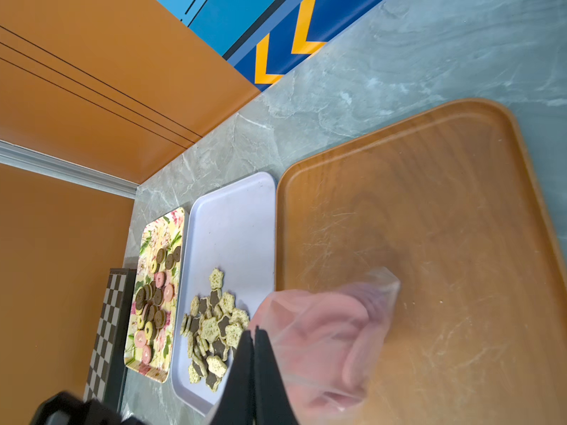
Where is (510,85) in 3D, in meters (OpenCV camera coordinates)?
(0.176, -0.093, 0.208)

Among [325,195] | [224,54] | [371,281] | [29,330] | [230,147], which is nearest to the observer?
[371,281]

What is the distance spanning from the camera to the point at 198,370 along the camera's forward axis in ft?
1.10

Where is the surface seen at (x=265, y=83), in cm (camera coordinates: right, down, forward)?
(-3.6, -22.3, 43.3)

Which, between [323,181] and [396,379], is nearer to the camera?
[396,379]

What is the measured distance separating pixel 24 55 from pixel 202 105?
0.30 m

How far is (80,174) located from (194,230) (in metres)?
0.53

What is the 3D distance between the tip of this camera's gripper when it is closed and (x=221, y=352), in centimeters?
26.5

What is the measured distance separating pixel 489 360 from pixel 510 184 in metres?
0.11

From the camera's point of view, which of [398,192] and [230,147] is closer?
[398,192]

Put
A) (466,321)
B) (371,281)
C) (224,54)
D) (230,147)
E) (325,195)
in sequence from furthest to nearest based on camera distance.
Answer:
(230,147)
(224,54)
(325,195)
(371,281)
(466,321)

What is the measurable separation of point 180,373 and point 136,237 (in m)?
0.42

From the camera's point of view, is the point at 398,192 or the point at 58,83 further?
the point at 58,83

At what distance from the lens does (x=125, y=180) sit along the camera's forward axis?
75.6 cm

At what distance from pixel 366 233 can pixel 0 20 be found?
573 millimetres

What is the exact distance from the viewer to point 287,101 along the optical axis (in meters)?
0.37

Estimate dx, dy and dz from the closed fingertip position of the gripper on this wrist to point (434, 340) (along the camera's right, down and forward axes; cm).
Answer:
(12.4, 4.1, 10.2)

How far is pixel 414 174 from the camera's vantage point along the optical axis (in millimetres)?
232

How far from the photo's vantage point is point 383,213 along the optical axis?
0.24m

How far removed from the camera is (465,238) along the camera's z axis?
200 millimetres

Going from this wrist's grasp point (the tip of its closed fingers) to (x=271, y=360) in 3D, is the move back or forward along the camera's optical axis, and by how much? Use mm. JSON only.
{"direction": "back", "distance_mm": 18}

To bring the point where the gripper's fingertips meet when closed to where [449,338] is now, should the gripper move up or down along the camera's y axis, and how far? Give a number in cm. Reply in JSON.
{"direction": "down", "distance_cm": 3.7}

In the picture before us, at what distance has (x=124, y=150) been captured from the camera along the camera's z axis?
600 mm

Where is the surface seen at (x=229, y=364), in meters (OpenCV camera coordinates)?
(-0.074, 0.189, 0.315)

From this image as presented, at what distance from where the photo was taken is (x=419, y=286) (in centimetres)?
21.1

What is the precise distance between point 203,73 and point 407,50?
315 mm

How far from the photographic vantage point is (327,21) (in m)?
0.35
